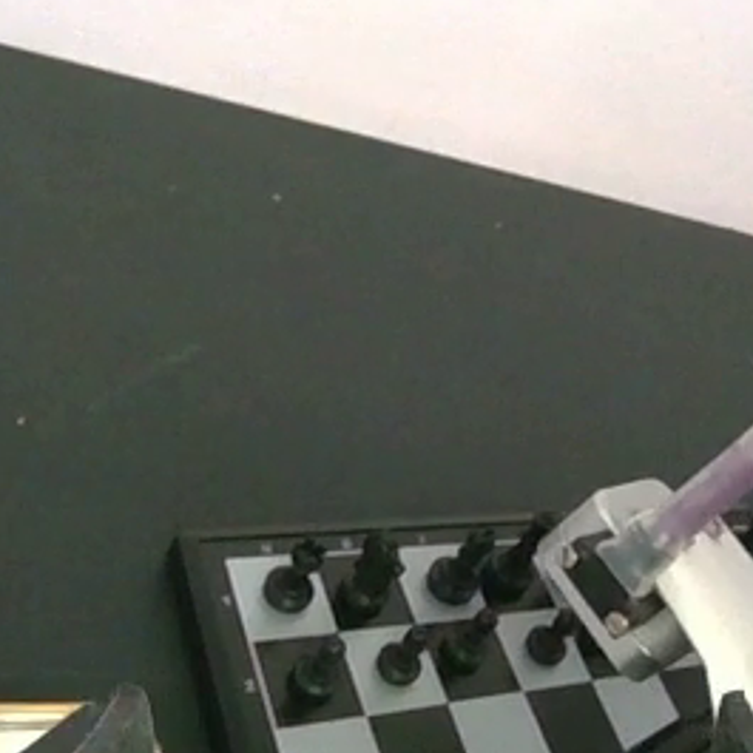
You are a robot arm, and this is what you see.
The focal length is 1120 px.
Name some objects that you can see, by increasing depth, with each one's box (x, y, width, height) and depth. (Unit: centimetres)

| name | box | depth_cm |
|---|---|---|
| black chess piece | [287, 634, 57, 74] | 35.7 |
| black chess piece | [375, 625, 54, 63] | 37.4 |
| black chess piece | [261, 540, 66, 74] | 37.6 |
| black chess piece | [438, 608, 59, 71] | 38.9 |
| black chess piece | [335, 531, 68, 94] | 39.0 |
| black chess piece | [426, 529, 71, 76] | 40.7 |

